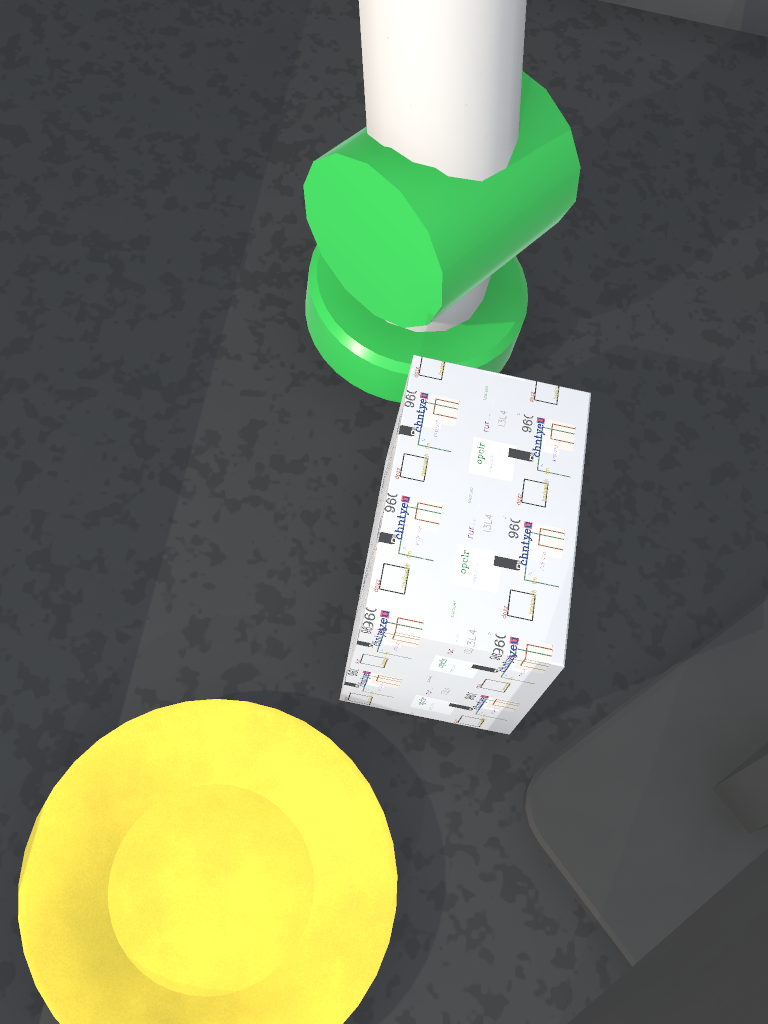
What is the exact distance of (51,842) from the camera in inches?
18.62

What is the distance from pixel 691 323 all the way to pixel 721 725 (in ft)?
0.802

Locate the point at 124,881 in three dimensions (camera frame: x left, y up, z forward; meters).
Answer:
(0.110, -0.156, 0.482)

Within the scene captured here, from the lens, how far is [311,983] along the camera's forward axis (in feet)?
1.531

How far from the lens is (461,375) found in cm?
50.7

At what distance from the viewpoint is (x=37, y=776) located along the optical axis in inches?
19.72

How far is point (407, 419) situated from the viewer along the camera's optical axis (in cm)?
49.3

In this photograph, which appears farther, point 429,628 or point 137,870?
point 137,870

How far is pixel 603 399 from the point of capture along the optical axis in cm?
63.1

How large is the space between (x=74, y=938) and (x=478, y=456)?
0.849 ft

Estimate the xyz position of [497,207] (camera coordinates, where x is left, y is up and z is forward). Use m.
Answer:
(-0.051, 0.138, 0.516)

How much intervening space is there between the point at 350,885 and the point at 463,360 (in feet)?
0.867

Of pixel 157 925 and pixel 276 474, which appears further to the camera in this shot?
pixel 276 474

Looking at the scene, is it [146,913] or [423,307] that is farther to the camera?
[423,307]

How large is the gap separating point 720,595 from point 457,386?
19.0 centimetres

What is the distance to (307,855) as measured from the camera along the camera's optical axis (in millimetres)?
497

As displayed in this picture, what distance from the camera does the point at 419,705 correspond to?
20.52 inches
